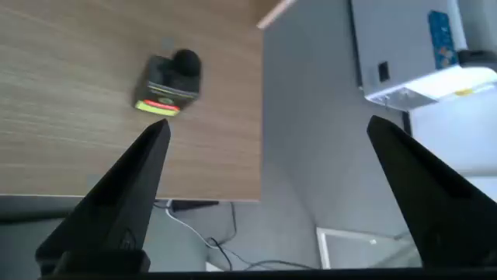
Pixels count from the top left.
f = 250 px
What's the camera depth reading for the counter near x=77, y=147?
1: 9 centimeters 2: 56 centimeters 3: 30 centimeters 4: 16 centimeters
3
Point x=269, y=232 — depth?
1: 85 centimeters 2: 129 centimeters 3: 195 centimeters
2
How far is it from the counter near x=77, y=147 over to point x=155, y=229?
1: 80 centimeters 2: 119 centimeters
1
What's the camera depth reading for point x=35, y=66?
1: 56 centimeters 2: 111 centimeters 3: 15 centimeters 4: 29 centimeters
4
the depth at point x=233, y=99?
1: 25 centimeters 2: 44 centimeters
2
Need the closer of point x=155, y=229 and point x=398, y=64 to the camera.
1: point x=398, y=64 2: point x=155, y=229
2
